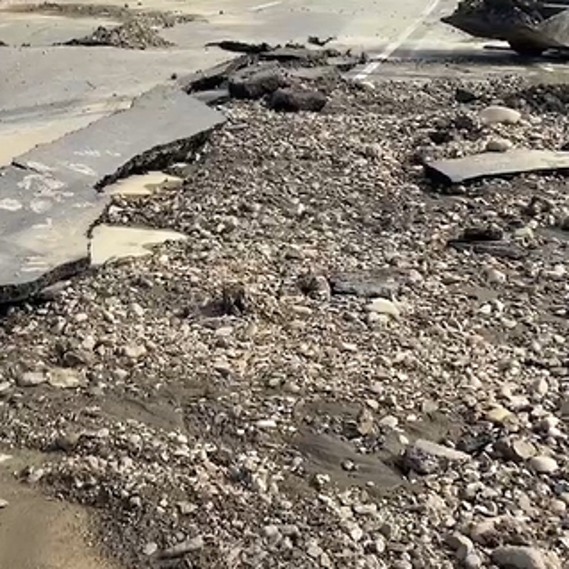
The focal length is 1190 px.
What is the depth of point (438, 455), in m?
4.074
